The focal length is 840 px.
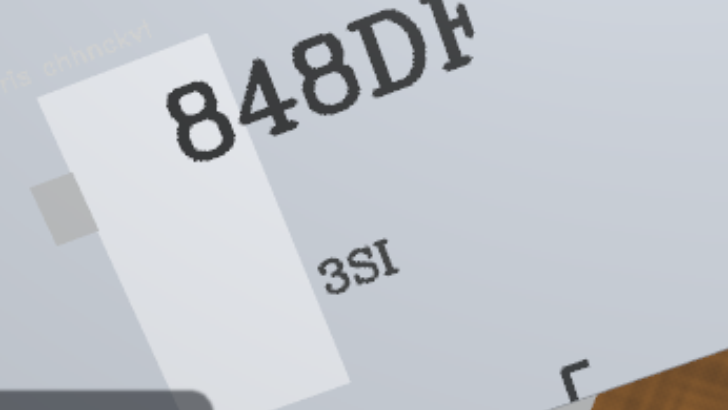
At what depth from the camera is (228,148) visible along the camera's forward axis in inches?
6.67

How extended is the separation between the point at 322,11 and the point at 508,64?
3.8 centimetres

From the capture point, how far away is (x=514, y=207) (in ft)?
0.568

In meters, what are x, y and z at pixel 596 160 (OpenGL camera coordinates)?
(0.047, 0.009, -0.171)

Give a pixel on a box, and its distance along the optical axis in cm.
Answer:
(322, 156), 17.0 cm

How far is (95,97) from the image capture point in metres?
0.167

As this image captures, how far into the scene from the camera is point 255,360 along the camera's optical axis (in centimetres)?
18.2

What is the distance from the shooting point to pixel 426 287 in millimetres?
178

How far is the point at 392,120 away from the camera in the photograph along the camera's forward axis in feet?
0.552

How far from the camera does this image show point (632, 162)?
0.171m

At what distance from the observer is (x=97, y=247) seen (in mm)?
175

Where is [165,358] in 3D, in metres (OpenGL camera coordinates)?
(-0.042, -0.032, -0.182)

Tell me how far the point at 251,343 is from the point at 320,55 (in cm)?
6.3
